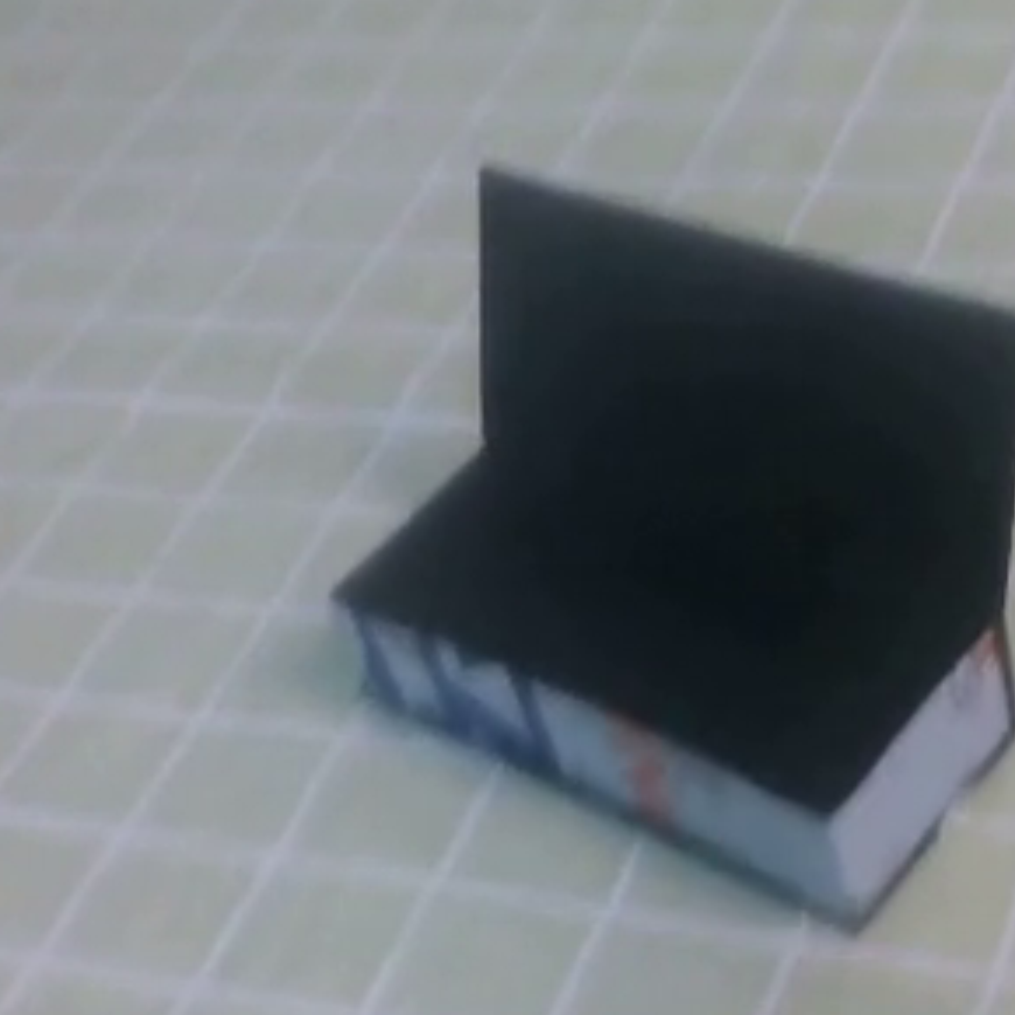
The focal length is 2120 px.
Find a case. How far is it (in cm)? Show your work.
Pixel: (719, 533)
Opposite edges: (620, 818), (816, 260)
Apparent size = √((816 − 620)² + (818 − 260)²) = 591 px
Real size ≈ 13.9 cm
Distance from the camera = focal length × real size ÷ apparent size = 2120 × 13.9 ÷ 591 = 49.9 cm
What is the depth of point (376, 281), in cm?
70.3
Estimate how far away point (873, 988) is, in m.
0.46
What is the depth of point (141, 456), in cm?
66.9
